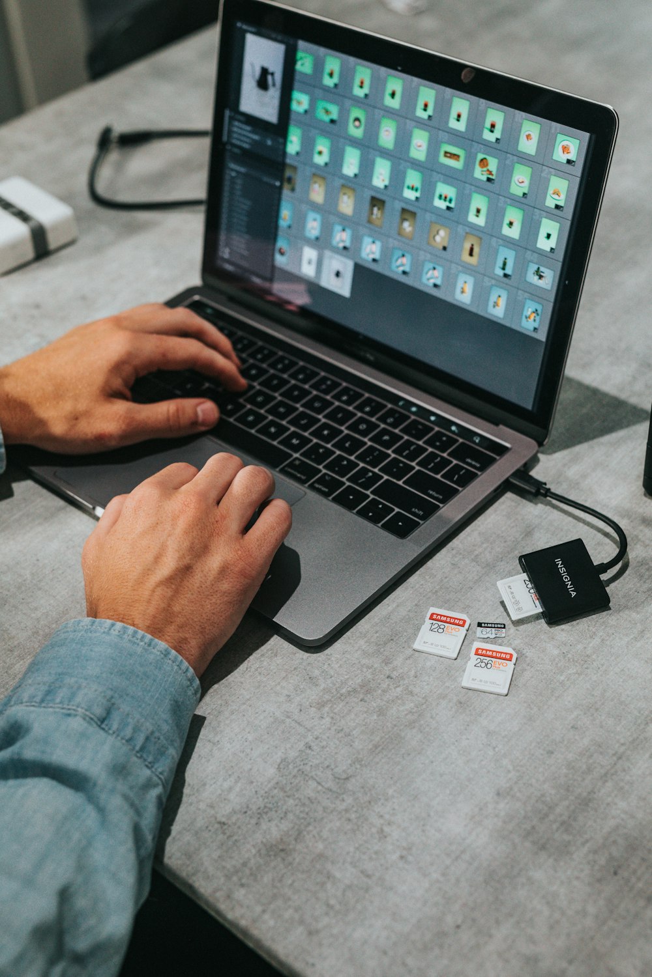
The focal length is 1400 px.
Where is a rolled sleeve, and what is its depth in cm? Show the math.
Location: (115, 687)
Endpoints: (39, 652), (188, 724)
Size in pixels = sqrt((188 - 39)**2 + (724 - 652)**2) = 165 px
True size ~ 9.8 cm
Distance = focal length * true size / size in pixels = 1400 * 9.8 / 165 = 83.2 cm
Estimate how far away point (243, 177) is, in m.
1.077
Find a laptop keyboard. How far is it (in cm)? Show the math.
Location: (335, 430)
Endpoints: (150, 374), (464, 486)
Size in pixels = sqrt((464 - 150)**2 + (486 - 374)**2) = 333 px
True size ~ 23.8 cm
Distance = focal length * true size / size in pixels = 1400 * 23.8 / 333 = 100.1 cm
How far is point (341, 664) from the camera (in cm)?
88.4
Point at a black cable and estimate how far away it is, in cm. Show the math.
Location: (133, 141)
Endpoints: (88, 182), (209, 135)
Size in pixels = sqrt((209 - 88)**2 + (182 - 135)**2) = 130 px
True size ~ 12.6 cm
Distance = focal length * true size / size in pixels = 1400 * 12.6 / 130 = 135.7 cm
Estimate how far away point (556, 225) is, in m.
0.924
